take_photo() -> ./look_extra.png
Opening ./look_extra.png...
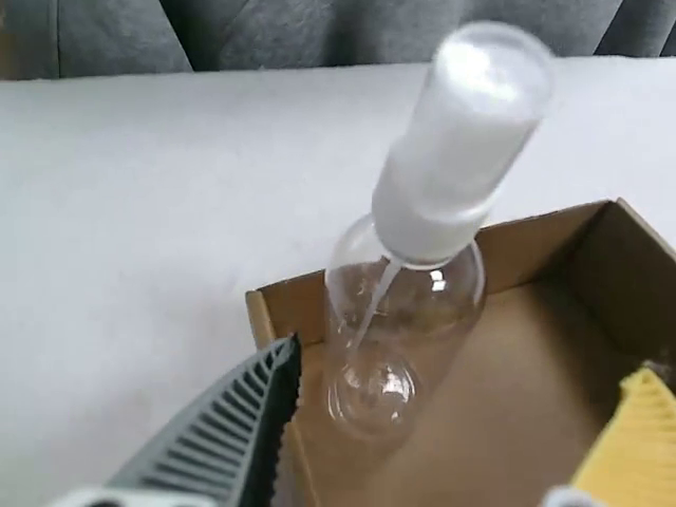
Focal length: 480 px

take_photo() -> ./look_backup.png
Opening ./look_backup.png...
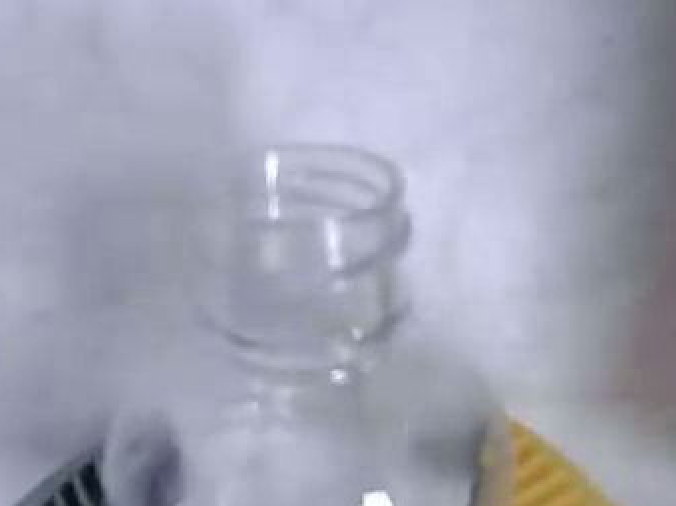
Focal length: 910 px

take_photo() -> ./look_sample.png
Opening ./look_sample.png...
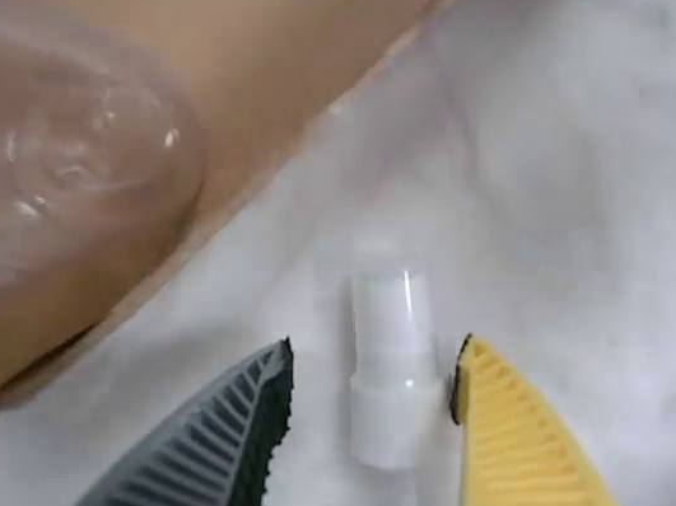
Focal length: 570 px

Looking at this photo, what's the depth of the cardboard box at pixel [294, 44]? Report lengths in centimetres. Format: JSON {"result_cm": 13.7}
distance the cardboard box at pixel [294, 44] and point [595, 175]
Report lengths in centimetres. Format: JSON {"result_cm": 8.0}
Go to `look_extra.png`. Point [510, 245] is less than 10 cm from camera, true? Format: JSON {"result": false}
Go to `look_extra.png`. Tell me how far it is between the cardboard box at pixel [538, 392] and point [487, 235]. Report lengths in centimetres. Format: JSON {"result_cm": 7.3}
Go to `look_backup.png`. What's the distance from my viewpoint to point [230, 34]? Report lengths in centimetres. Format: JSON {"result_cm": 10.0}
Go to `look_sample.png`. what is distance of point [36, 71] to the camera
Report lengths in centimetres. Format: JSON {"result_cm": 13.4}
